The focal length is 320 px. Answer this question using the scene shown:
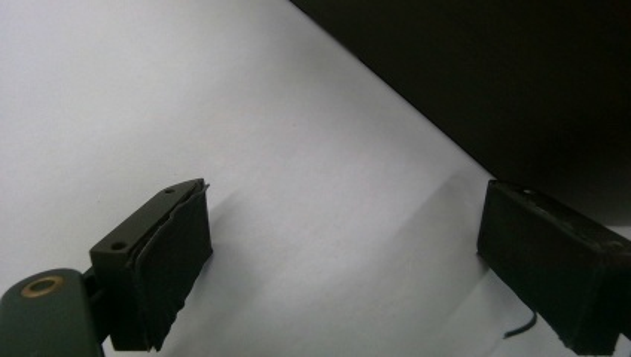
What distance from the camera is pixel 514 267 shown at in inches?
3.00

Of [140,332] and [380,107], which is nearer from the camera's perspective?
[140,332]

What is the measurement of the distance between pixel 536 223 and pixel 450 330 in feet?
0.15

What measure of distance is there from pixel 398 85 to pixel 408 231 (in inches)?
2.09

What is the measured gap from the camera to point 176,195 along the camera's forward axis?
79 millimetres

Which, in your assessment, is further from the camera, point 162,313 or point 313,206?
point 313,206

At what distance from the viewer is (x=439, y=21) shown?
0.283ft

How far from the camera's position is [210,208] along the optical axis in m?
0.10

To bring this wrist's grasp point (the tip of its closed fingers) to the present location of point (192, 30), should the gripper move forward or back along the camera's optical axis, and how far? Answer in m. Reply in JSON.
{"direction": "forward", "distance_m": 0.024}

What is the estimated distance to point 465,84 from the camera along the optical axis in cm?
9.3

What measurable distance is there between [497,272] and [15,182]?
15.1cm

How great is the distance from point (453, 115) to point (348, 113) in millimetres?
36

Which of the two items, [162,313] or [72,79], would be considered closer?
[162,313]

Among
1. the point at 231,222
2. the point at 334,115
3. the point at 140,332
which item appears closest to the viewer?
the point at 140,332

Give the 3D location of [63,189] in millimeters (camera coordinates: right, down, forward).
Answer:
(-79, 4, 100)

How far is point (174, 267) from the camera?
73 millimetres

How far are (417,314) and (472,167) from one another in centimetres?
5.3

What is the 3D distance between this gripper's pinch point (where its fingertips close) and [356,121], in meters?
0.03

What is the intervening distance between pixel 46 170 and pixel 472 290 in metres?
0.14

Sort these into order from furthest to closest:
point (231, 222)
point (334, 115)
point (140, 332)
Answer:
point (334, 115) > point (231, 222) > point (140, 332)

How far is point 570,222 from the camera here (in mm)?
64

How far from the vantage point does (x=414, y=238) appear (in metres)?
0.10

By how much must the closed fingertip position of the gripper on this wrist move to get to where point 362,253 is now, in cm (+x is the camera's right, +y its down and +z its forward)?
(0.5, 1.8, -0.9)

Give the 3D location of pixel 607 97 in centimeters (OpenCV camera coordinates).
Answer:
(6.1, -1.7, 6.6)

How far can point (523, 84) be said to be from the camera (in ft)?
0.26

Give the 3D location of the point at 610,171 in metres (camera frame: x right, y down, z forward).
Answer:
(0.071, -0.001, 0.076)

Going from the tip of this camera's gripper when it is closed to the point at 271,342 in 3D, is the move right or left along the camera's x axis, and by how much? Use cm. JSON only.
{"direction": "left", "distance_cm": 2.2}
